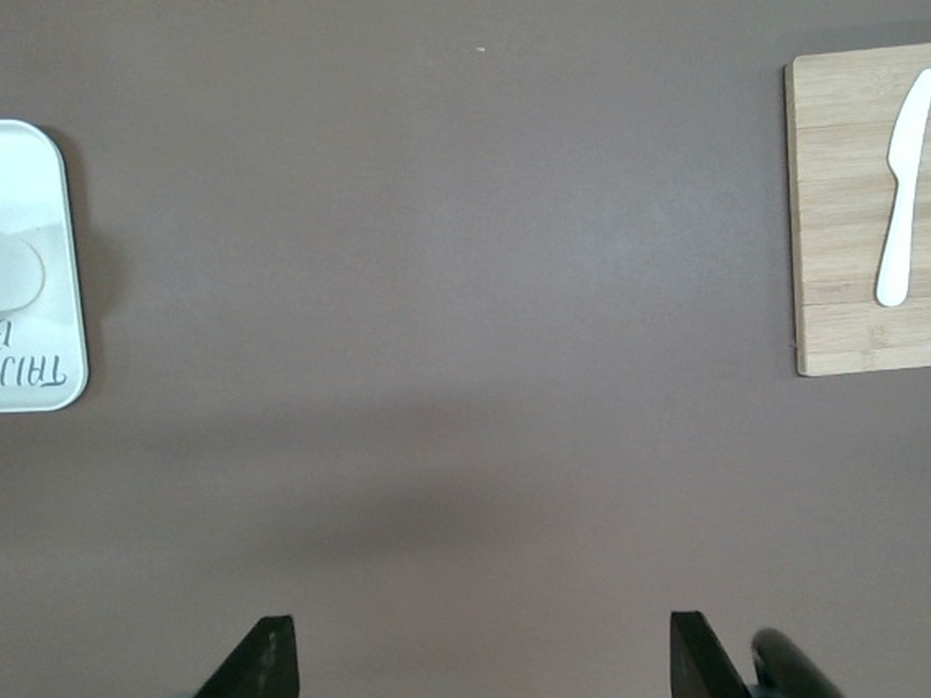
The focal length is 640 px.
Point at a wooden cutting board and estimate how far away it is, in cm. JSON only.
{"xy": [843, 94], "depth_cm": 46.7}
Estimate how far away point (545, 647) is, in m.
0.535
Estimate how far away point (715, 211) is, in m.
0.492
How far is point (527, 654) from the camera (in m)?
0.536
